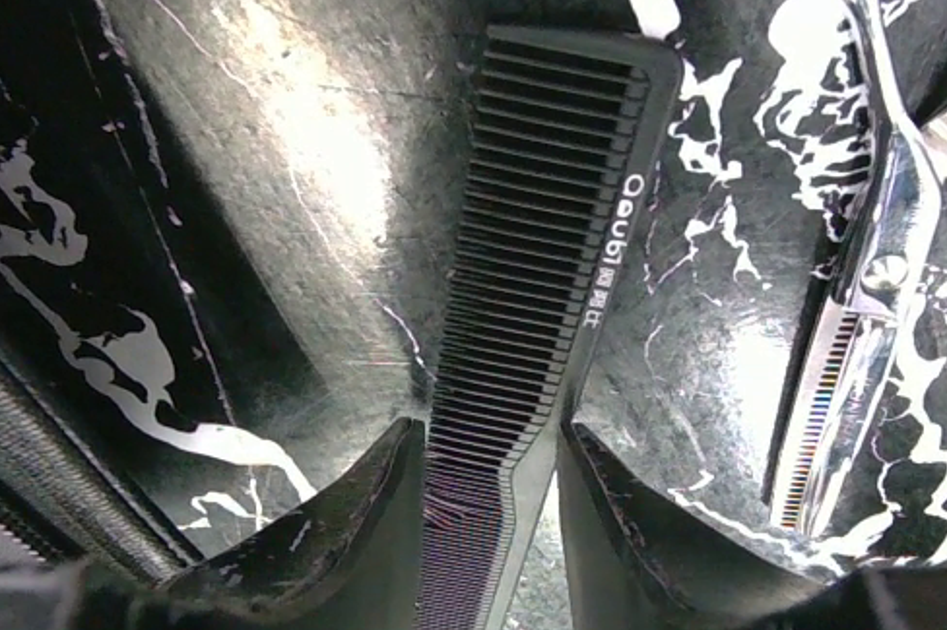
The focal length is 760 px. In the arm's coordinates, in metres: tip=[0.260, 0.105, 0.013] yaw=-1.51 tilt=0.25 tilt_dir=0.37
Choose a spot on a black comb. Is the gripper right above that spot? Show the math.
Black comb: pixel (573, 105)
Where the gripper would land: (490, 419)
Gap right in the image ≈ 0.013 m
Gap up in the image ≈ 0.064 m
Image right, in the arm's axes = (cos(yaw), sin(yaw)) = (cos(-1.51), sin(-1.51)) = (0.061, -0.998)
Image up, in the arm's axes = (-sin(yaw), cos(yaw)) = (0.998, 0.061)
Move = gap right × image right + gap up × image up = 0.013 × (0.061, -0.998) + 0.064 × (0.998, 0.061) = (0.065, -0.009) m
New position = tip + move = (0.260, 0.105) + (0.065, -0.009) = (0.325, 0.096) m
Length of the move = √(0.065² + (-0.009)²) = 0.066 m
Lined up (within 0.02 m)? 0.066 ≥ 0.02, so no
